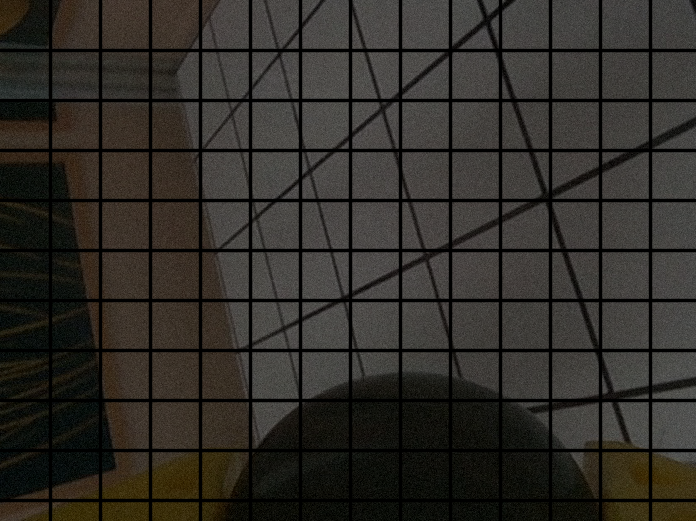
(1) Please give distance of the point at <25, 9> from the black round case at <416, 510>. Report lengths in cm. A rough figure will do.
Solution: 67 cm
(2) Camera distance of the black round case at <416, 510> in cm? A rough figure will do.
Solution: 8 cm
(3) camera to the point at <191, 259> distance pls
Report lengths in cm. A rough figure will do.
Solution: 72 cm
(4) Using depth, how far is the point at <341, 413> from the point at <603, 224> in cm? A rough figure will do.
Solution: 24 cm
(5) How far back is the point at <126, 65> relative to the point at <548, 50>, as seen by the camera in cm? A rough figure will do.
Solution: 42 cm
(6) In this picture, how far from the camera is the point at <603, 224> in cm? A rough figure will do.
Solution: 29 cm
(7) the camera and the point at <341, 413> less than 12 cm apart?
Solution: Yes
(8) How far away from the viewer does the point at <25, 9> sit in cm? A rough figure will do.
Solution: 61 cm
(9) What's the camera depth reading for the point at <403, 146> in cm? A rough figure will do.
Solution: 41 cm
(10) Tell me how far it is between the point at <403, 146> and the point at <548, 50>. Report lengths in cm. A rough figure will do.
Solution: 12 cm
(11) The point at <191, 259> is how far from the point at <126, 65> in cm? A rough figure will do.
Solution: 22 cm
